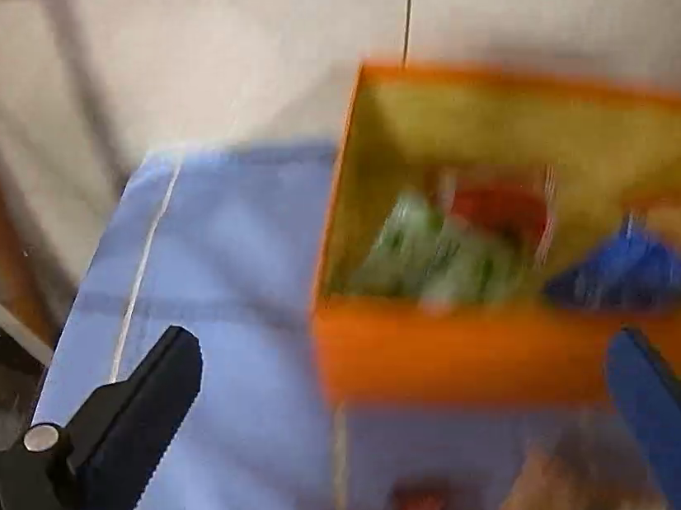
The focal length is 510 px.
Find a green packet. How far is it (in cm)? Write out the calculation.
Position in the image: (430, 258)
Opposite edges: (375, 238), (491, 303)
Size in the image = sqrt((491 - 375)^2 + (303 - 238)^2) = 133 px
True size ≈ 9.6 cm
Depth = focal length * true size / size in the image = 510 * 9.6 / 133 = 36.8 cm
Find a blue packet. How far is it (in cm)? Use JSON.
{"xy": [636, 273], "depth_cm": 35.3}
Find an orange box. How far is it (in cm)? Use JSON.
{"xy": [613, 142], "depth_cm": 39.7}
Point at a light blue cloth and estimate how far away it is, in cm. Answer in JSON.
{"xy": [242, 484], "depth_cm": 25.7}
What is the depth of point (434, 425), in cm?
29.3
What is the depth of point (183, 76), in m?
0.397
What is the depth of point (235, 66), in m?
0.392
